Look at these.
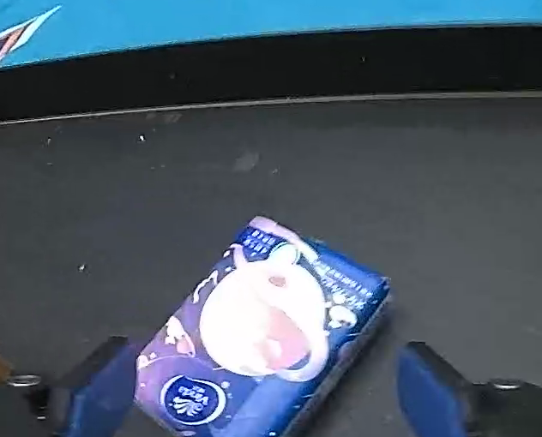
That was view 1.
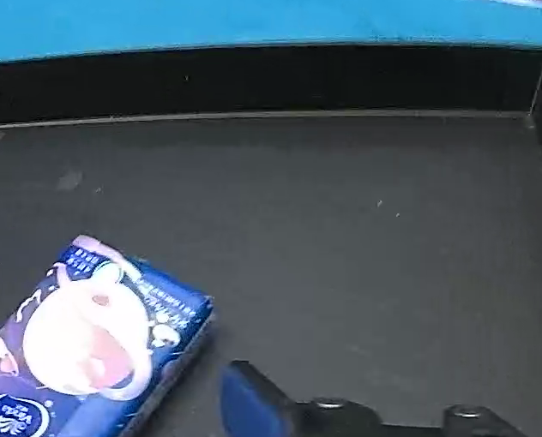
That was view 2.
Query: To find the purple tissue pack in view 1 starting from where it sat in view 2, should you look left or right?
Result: Right
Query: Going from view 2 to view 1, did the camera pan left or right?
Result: Left
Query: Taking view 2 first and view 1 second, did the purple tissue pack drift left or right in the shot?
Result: Right
